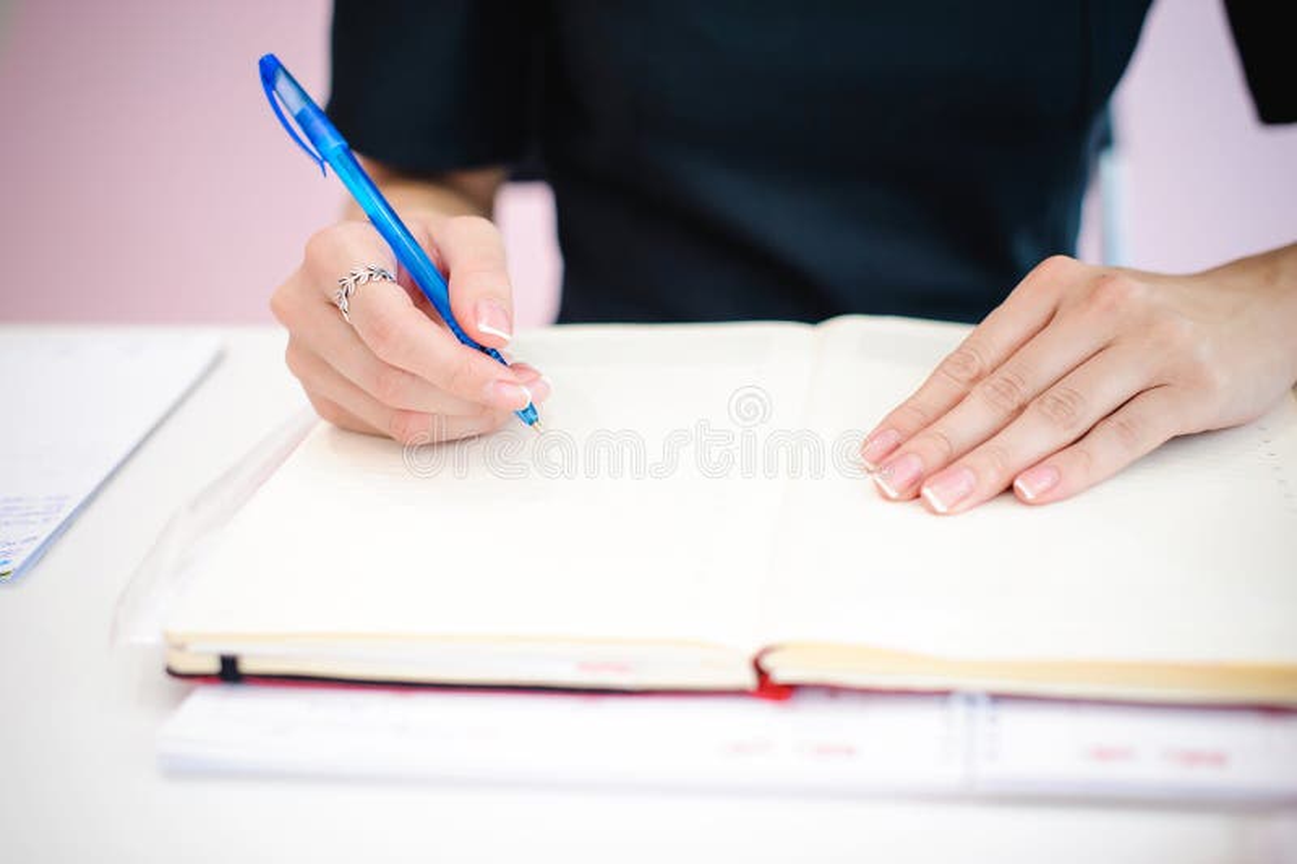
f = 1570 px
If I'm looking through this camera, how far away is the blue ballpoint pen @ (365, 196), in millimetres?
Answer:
~457 mm
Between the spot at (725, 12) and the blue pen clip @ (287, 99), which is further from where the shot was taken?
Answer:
The spot at (725, 12)
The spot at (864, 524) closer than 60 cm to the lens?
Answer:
Yes
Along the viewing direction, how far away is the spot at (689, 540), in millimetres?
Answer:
~420 mm
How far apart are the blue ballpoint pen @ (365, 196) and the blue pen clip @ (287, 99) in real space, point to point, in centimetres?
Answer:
~3.8 cm
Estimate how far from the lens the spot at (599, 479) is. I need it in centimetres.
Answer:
~44.9 cm
